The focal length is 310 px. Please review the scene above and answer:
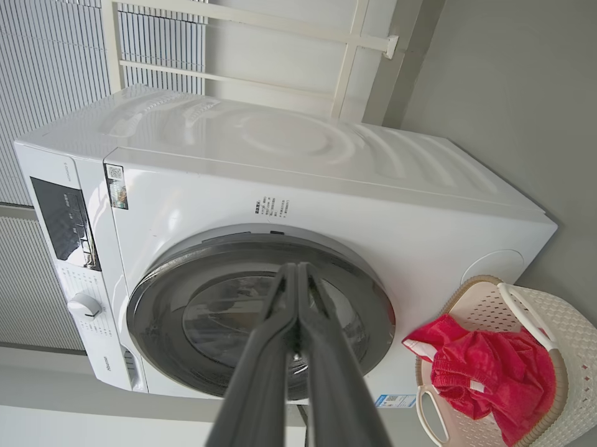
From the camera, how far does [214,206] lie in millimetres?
486

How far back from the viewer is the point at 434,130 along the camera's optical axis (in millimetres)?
1048

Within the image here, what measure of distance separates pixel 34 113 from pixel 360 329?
1648 mm

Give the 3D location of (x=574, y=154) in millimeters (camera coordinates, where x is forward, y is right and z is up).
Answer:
(555, 493, 123)

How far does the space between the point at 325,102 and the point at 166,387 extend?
1312 mm

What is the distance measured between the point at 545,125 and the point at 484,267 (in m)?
0.321

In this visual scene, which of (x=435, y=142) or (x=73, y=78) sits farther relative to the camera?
(x=73, y=78)

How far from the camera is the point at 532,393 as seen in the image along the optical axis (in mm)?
471

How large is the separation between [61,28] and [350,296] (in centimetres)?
157.1

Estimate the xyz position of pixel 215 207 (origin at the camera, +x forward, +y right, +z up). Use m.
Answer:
(0.487, -0.134, 0.025)

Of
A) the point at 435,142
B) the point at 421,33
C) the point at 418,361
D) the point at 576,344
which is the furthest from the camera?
the point at 421,33

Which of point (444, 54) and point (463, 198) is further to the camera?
point (444, 54)

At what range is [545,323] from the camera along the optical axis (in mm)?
410

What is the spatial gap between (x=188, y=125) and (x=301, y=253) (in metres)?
0.370

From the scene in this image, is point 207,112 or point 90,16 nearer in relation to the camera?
point 207,112

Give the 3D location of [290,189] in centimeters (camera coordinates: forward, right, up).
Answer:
(47.7, -1.4, 5.2)

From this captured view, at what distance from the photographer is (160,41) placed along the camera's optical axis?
128.1 cm

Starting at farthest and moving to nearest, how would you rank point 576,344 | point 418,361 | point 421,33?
point 421,33, point 418,361, point 576,344

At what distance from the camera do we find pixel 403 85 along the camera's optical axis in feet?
4.063

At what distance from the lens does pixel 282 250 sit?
1.551 feet

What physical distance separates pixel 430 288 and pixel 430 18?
1.023m

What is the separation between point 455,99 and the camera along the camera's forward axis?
960mm

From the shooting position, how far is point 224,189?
472mm
